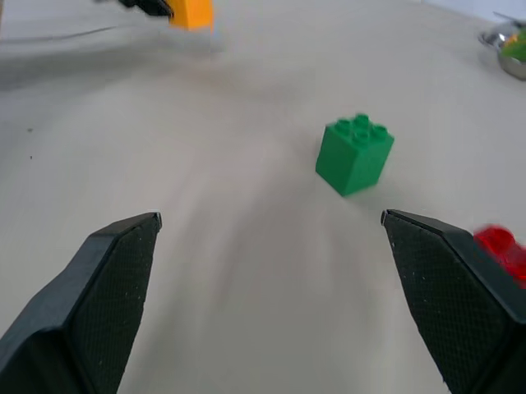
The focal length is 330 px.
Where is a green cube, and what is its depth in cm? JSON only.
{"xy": [357, 145], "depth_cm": 19.4}
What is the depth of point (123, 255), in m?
0.075
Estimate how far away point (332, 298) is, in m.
0.161
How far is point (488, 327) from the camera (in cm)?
5.9
